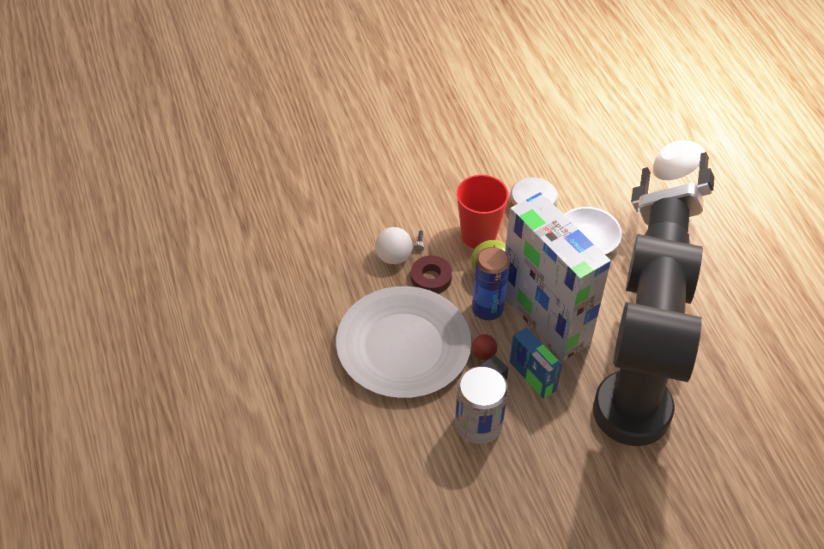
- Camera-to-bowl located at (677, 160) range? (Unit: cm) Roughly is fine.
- roughly 192 centimeters
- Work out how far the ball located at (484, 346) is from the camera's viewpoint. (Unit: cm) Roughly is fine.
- roughly 179 centimeters
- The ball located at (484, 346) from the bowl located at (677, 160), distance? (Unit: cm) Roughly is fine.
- roughly 47 centimeters
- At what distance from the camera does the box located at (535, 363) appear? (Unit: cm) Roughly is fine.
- roughly 174 centimeters
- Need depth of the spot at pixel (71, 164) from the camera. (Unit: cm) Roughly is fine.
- roughly 208 centimeters
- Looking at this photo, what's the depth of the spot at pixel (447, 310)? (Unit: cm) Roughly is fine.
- roughly 186 centimeters
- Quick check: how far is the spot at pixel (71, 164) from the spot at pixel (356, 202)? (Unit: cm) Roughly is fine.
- roughly 53 centimeters
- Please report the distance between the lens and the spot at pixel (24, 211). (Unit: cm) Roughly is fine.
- roughly 200 centimeters
